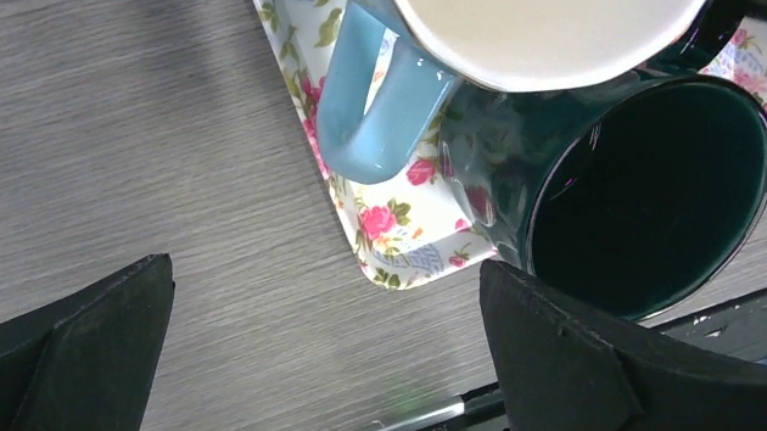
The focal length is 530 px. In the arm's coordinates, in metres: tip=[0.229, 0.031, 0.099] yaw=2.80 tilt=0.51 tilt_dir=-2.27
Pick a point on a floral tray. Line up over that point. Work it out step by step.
Floral tray: pixel (414, 239)
Where the gripper would land: (289, 165)
Error right in the image ≈ 0.059 m
Error up in the image ≈ -0.042 m
Image right, in the arm's axes = (cos(yaw), sin(yaw)) = (cos(2.80), sin(2.80)) = (-0.942, 0.335)
Image up, in the arm's axes = (-sin(yaw), cos(yaw)) = (-0.335, -0.942)
Move = error right · image right + error up · image up = 0.059 · (-0.942, 0.335) + (-0.042) · (-0.335, -0.942) = (-0.042, 0.059) m
Target = tip + move = (0.229, 0.031) + (-0.042, 0.059) = (0.187, 0.090) m
Distance to move = √((-0.042)² + 0.059²) = 0.072 m
Lined up before moving (within 0.02 m)? 0.072 ≥ 0.02, so no
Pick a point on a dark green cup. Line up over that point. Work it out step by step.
Dark green cup: pixel (611, 175)
Where the gripper would land: (289, 165)
Error right in the image ≈ 0.132 m
Error up in the image ≈ -0.002 m
Image right, in the arm's axes = (cos(yaw), sin(yaw)) = (cos(2.80), sin(2.80)) = (-0.942, 0.335)
Image up, in the arm's axes = (-sin(yaw), cos(yaw)) = (-0.335, -0.942)
Move = error right · image right + error up · image up = 0.132 · (-0.942, 0.335) + (-0.002) · (-0.335, -0.942) = (-0.124, 0.046) m
Target = tip + move = (0.229, 0.031) + (-0.124, 0.046) = (0.105, 0.077) m
Distance to move = √((-0.124)² + 0.046²) = 0.132 m
Lined up before moving (within 0.02 m)? 0.132 ≥ 0.02, so no
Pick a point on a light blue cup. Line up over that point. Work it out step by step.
Light blue cup: pixel (370, 138)
Where the gripper would land: (289, 165)
Error right in the image ≈ 0.009 m
Error up in the image ≈ 0.040 m
Image right, in the arm's axes = (cos(yaw), sin(yaw)) = (cos(2.80), sin(2.80)) = (-0.942, 0.335)
Image up, in the arm's axes = (-sin(yaw), cos(yaw)) = (-0.335, -0.942)
Move = error right · image right + error up · image up = 0.009 · (-0.942, 0.335) + 0.040 · (-0.335, -0.942) = (-0.022, -0.035) m
Target = tip + move = (0.229, 0.031) + (-0.022, -0.035) = (0.207, -0.004) m
Distance to move = √((-0.022)² + (-0.035)²) = 0.041 m
Lined up before moving (within 0.02 m)? 0.041 ≥ 0.02, so no
